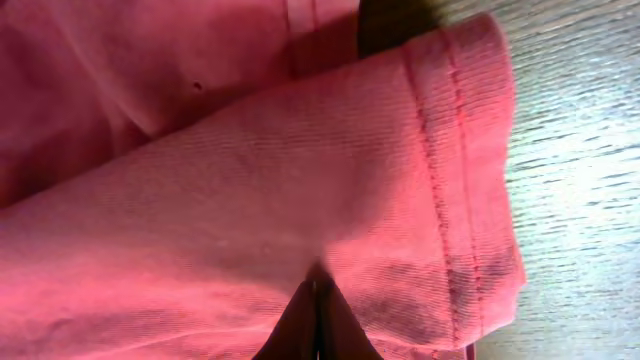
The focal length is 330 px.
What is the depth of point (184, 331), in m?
0.120
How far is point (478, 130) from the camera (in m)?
0.074
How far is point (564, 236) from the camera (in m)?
0.095
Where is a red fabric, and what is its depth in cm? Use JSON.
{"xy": [341, 169], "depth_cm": 8.3}
